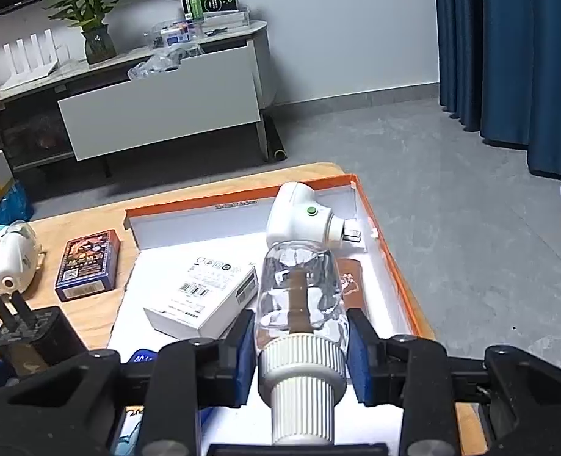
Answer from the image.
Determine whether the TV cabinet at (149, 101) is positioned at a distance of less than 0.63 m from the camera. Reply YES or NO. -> NO
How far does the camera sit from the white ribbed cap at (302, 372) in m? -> 0.11 m
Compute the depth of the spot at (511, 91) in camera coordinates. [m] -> 1.30 m
